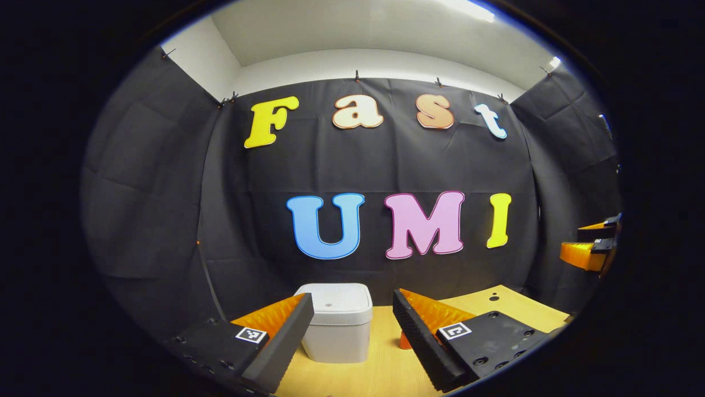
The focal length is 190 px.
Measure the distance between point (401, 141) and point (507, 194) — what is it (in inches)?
25.43

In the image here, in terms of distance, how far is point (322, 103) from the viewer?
2.637 feet

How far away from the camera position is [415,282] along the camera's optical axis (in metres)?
0.736

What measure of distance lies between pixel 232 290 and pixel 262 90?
129.1 centimetres

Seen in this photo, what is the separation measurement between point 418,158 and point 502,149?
21.29 inches

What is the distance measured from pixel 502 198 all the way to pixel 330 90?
1099 millimetres

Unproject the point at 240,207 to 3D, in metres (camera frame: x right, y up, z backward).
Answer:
(-0.541, -0.049, -0.756)

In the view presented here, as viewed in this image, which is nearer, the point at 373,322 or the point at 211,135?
the point at 373,322

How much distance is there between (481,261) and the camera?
69.1 cm

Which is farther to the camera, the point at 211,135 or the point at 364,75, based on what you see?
the point at 364,75

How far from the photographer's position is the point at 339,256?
74.5 centimetres

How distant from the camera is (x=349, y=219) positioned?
754 millimetres

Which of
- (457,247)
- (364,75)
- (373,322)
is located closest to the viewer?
(373,322)

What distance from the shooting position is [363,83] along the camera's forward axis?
817mm

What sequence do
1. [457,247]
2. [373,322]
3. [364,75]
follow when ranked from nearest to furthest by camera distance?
[373,322]
[457,247]
[364,75]

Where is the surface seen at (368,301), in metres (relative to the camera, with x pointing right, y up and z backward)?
(0.043, -0.308, -0.409)

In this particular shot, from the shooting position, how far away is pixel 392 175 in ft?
2.501

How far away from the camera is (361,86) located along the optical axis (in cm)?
81.5

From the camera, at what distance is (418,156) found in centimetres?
74.3

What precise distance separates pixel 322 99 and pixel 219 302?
1.294 m

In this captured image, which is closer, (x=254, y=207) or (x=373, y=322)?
(x=373, y=322)

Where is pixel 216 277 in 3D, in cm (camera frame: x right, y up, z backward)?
(-66.0, -43.0, -61.7)

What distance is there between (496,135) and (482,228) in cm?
59.3
